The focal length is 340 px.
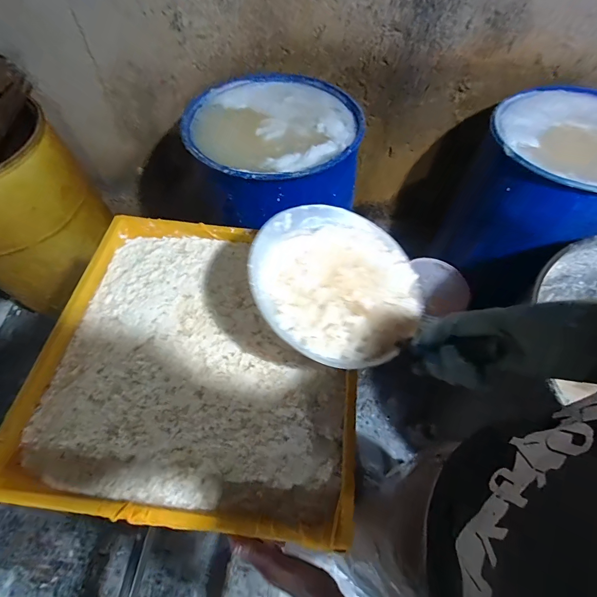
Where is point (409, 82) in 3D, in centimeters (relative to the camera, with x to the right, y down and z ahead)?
(41.9, -81.5, 127.2)

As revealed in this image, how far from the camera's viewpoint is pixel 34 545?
4.032 ft

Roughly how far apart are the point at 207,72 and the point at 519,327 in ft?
4.391

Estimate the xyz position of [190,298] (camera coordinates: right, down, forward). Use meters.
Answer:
(-0.220, 0.001, 0.683)

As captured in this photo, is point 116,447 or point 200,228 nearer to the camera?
point 116,447

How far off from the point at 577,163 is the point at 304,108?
88.9 cm

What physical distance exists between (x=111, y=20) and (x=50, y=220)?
69.3cm

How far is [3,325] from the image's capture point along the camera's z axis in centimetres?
167.3

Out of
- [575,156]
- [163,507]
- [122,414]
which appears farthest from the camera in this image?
[575,156]

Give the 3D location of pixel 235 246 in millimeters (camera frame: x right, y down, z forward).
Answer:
(-144, -118, 760)

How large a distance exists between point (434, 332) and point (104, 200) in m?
1.806

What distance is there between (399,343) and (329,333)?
123 millimetres

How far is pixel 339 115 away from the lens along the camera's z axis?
1105 millimetres

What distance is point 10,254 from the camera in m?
1.210

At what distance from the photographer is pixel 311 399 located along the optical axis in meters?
0.583

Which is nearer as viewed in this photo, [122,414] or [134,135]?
[122,414]

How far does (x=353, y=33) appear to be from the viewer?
112.0 centimetres

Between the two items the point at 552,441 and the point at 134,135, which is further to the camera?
the point at 134,135

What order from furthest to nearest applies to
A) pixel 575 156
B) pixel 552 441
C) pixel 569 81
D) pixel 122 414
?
pixel 569 81 → pixel 575 156 → pixel 122 414 → pixel 552 441

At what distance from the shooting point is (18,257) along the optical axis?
1213 mm

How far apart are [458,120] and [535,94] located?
0.264m

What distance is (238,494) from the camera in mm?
506

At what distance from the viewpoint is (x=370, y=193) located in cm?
177.3
